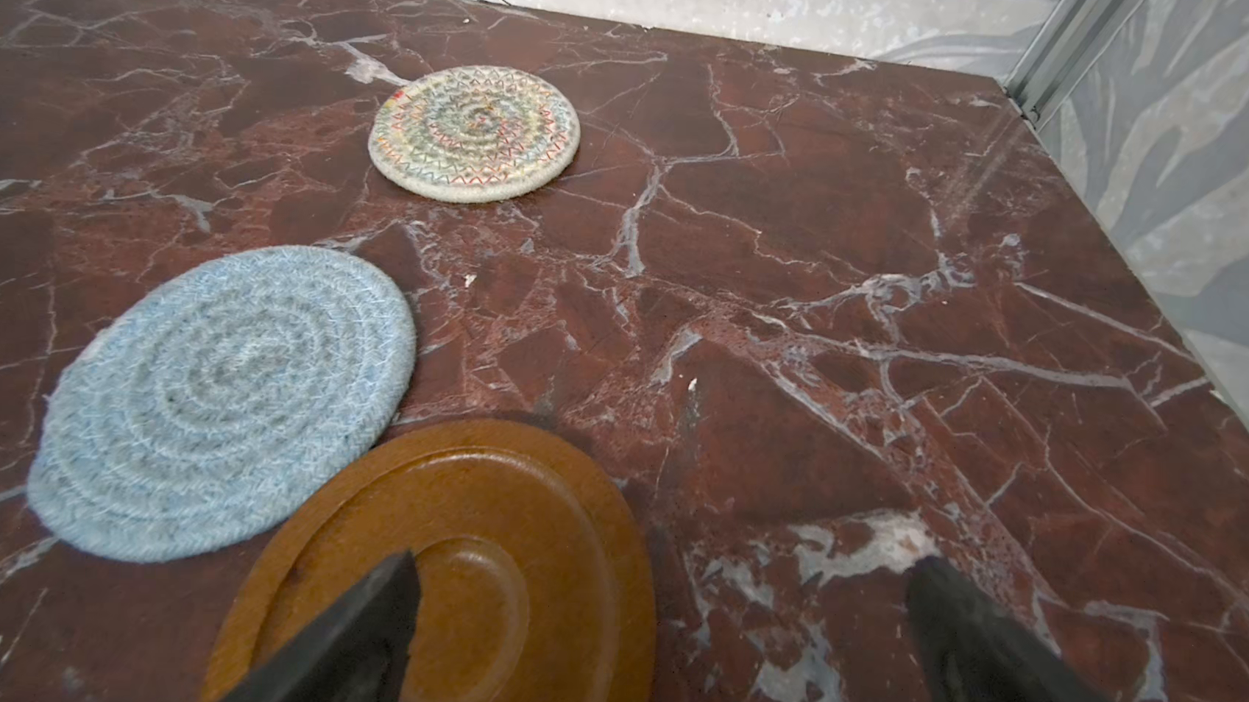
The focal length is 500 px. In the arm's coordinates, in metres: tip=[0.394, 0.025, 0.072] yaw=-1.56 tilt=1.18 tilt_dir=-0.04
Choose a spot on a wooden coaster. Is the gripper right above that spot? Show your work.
Wooden coaster: pixel (534, 638)
Going straight down, the gripper lands at: (627, 630)
Gap right in the image ≈ -0.025 m
Gap up in the image ≈ -0.001 m
Image right, in the arm's axes = (cos(yaw), sin(yaw)) = (cos(-1.56), sin(-1.56)) = (0.011, -1.000)
Image up, in the arm's axes = (-sin(yaw), cos(yaw)) = (1.000, 0.011)
Move = gap right × image right + gap up × image up = -0.025 × (0.011, -1.000) + (-0.001) × (1.000, 0.011) = (-0.001, 0.025) m
Goal = tip + move = (0.394, 0.025) + (-0.001, 0.025) = (0.393, 0.050) m
Distance to move = √((-0.001)² + 0.025²) = 0.025 m
Lined up (within 0.02 m)? 0.025 ≥ 0.02, so no
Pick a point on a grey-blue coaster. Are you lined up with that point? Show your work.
Grey-blue coaster: pixel (235, 390)
Going straight down, the gripper lands at: (627, 630)
Gap right in the image ≈ -0.131 m
Gap up in the image ≈ 0.063 m
Image right, in the arm's axes = (cos(yaw), sin(yaw)) = (cos(-1.56), sin(-1.56)) = (0.011, -1.000)
Image up, in the arm's axes = (-sin(yaw), cos(yaw)) = (1.000, 0.011)
Move = gap right × image right + gap up × image up = -0.131 × (0.011, -1.000) + 0.063 × (1.000, 0.011) = (0.062, 0.132) m
Goal = tip + move = (0.394, 0.025) + (0.062, 0.132) = (0.456, 0.157) m
Distance to move = √(0.062² + 0.132²) = 0.146 m
Lined up (within 0.02 m)? 0.146 ≥ 0.02, so no
